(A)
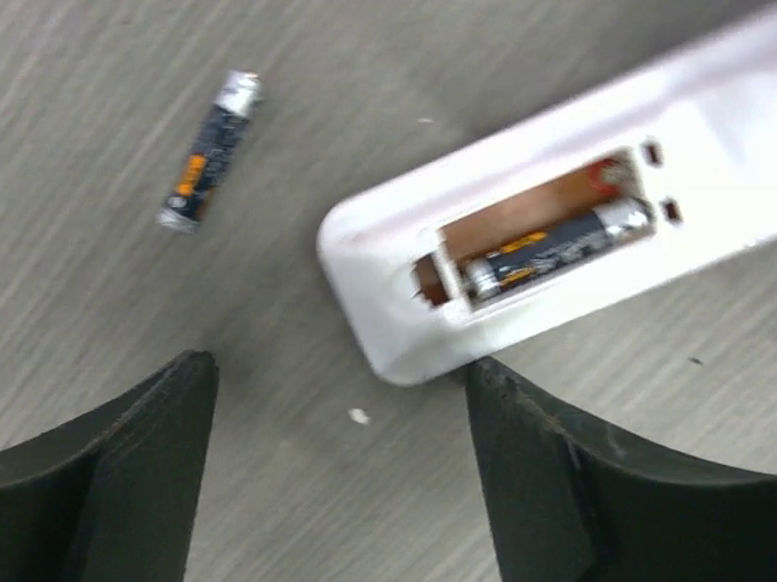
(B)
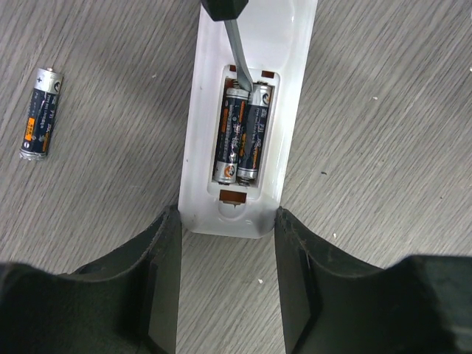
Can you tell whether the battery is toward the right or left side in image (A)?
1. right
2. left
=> 2
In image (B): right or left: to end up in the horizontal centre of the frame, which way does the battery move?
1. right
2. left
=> 1
